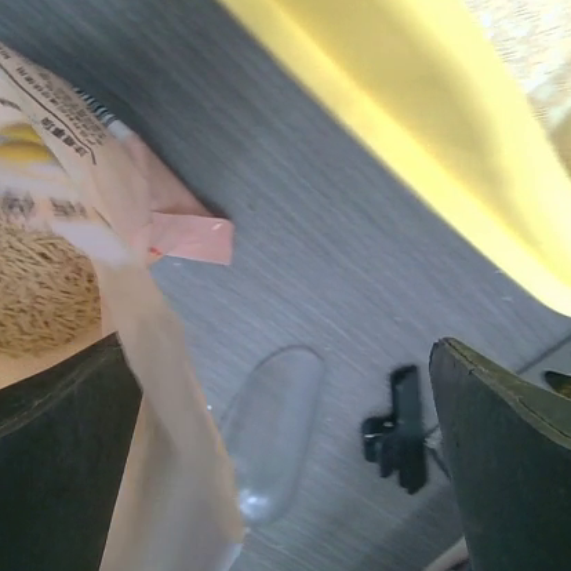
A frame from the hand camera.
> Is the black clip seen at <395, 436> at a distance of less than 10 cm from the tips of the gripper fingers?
no
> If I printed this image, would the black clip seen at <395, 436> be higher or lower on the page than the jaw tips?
lower
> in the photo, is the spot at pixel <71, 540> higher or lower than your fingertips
lower
